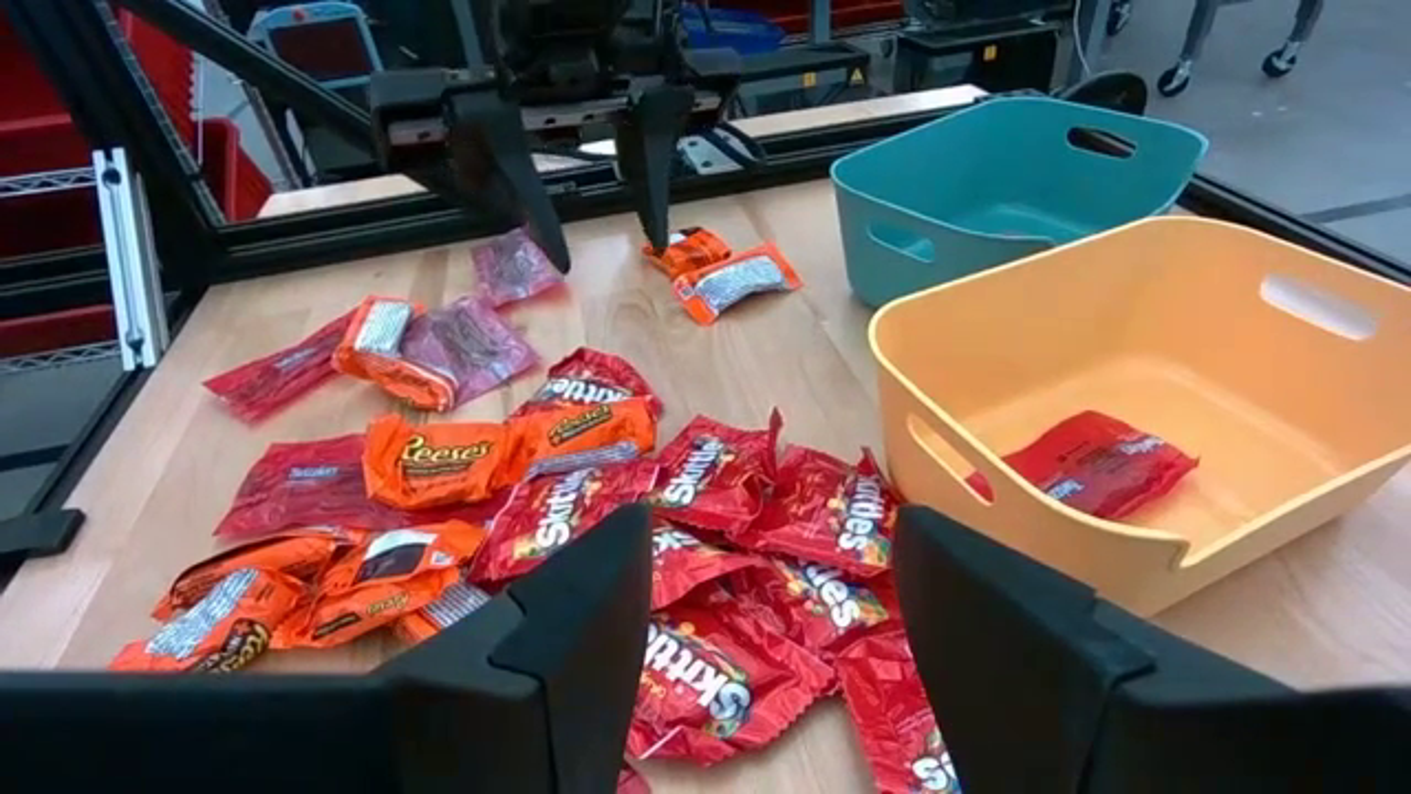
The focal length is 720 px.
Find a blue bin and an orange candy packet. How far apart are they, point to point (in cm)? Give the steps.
Blue bin: at (982, 188), depth ≈ 52.2 cm
Orange candy packet: at (428, 462), depth ≈ 34.3 cm
Difference across the image ≈ 38.2 cm
Depth difference = 52.2 − 34.3 = 17.9 cm
Distance = √(difference across the image² + depth difference²) = √(38.2² + 17.9²) = 42.2 cm
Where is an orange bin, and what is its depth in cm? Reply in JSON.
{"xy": [1178, 323], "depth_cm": 35.9}
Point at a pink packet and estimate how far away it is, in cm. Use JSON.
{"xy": [516, 274], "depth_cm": 51.6}
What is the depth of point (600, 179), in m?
0.61
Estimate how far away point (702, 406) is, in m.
0.39
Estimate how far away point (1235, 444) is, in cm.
32.7
